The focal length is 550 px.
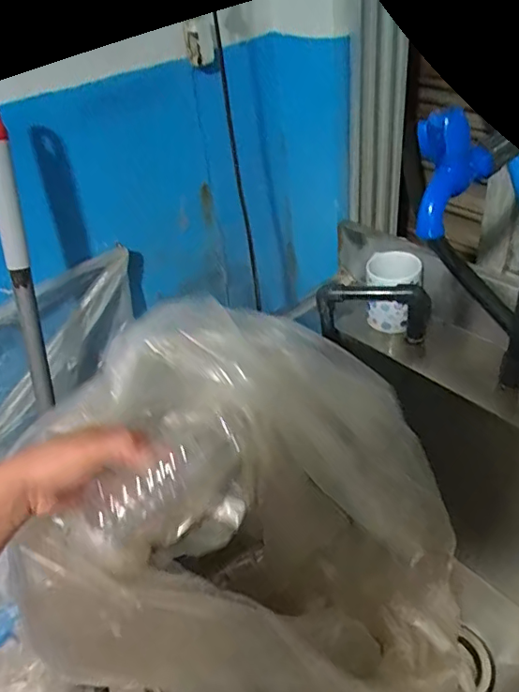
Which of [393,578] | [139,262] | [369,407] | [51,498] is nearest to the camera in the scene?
[51,498]

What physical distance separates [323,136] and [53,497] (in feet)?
2.833

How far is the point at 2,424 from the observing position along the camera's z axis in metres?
0.830

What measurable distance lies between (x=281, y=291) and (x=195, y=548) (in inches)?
26.27

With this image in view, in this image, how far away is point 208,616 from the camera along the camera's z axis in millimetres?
474

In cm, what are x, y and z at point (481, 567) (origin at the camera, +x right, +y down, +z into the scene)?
(35.3, 35.3, 87.6)

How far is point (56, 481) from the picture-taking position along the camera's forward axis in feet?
1.417

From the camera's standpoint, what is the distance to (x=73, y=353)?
877 millimetres

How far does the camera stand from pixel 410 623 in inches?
27.31

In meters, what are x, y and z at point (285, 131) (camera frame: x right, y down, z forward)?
(0.047, -0.388, 0.997)

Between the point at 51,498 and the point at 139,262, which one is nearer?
the point at 51,498

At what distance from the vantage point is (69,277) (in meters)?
0.868

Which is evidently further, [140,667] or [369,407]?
[369,407]

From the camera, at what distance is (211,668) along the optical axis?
1.499 feet

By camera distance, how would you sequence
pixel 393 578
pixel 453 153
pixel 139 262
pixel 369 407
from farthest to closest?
1. pixel 139 262
2. pixel 393 578
3. pixel 369 407
4. pixel 453 153

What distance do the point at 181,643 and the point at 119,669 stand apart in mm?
51

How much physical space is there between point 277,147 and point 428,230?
2.180 ft

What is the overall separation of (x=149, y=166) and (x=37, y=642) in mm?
665

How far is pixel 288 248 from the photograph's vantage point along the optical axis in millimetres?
1124

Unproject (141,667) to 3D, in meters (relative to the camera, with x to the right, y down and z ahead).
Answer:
(-0.094, 0.256, 0.439)

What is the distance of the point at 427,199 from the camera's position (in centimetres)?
40.1

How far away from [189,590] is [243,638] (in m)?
0.062

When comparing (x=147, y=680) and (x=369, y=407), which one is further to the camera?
(x=369, y=407)
